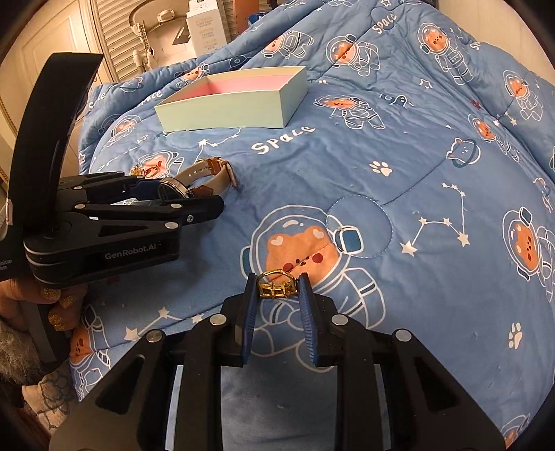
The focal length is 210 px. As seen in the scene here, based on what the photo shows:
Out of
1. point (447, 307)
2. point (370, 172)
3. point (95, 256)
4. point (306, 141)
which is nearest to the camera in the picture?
point (95, 256)

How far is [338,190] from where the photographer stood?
0.163m

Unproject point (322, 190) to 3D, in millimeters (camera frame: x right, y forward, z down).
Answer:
(35, 164, -26)

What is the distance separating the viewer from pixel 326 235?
0.460 feet

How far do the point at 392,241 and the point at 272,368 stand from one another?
0.109 m

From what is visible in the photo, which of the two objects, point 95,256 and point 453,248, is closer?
point 95,256

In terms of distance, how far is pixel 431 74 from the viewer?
244 millimetres

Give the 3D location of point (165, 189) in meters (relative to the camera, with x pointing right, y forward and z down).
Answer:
(-0.088, 0.150, -0.027)

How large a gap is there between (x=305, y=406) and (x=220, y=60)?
1.808 feet

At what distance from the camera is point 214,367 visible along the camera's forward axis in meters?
0.053

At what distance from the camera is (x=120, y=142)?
0.284 meters

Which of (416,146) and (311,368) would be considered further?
(416,146)

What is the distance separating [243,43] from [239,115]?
0.959ft

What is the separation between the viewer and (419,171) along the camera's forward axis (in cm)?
16.6

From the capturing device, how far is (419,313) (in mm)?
95

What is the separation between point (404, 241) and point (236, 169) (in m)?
0.152

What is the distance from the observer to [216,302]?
0.116m
